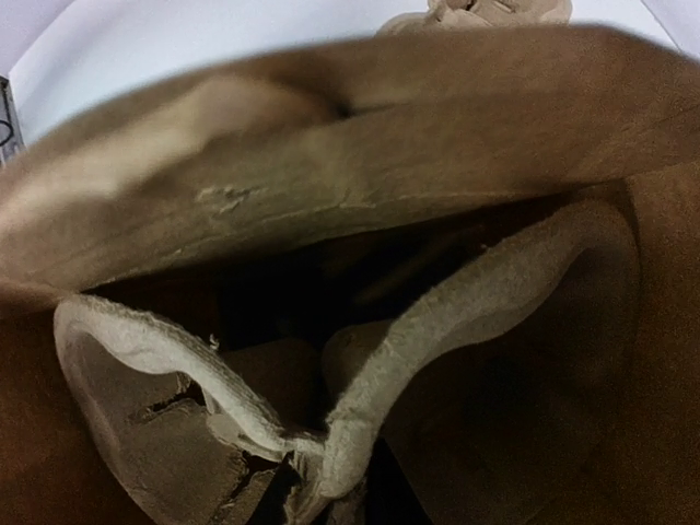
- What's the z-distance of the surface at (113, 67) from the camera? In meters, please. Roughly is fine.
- It's 0.32 meters away.
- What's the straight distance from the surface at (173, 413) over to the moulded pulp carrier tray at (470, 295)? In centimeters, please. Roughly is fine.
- Roughly 10 centimeters.
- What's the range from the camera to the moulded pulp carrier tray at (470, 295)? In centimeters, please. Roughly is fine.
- Close to 6 centimeters.
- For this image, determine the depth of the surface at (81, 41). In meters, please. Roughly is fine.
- It's 0.33 meters away.
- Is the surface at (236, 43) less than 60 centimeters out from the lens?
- Yes
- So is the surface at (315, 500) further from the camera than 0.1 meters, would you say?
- No
